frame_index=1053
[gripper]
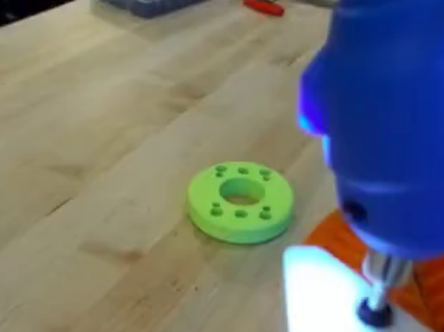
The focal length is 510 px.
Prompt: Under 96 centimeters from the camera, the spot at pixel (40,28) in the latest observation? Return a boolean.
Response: true

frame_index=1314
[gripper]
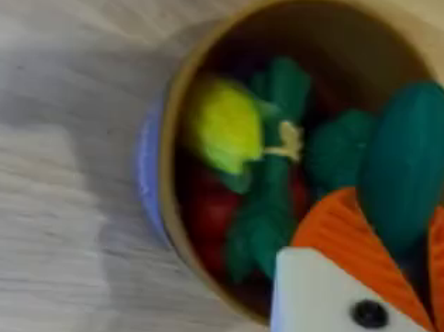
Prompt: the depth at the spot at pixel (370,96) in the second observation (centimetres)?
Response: 25 centimeters

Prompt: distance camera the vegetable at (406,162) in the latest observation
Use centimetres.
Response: 15 centimeters

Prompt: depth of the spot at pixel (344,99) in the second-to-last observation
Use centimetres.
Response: 10 centimeters

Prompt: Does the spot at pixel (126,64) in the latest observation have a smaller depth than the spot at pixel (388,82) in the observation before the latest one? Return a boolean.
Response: false

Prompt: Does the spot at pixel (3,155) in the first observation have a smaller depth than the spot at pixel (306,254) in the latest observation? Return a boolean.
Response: false

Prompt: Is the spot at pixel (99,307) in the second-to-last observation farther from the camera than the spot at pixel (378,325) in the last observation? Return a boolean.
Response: true

